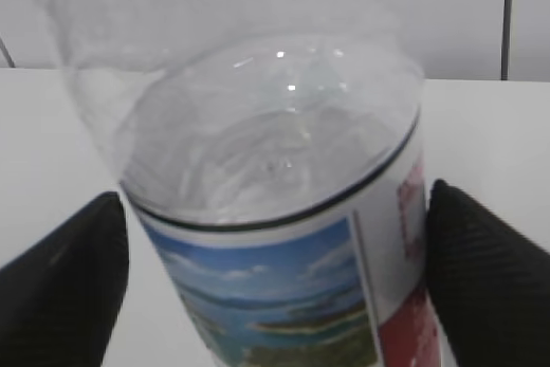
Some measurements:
- gap between jaw tips and the bottle seen at [278, 261]? Round it.
- 0.03 meters
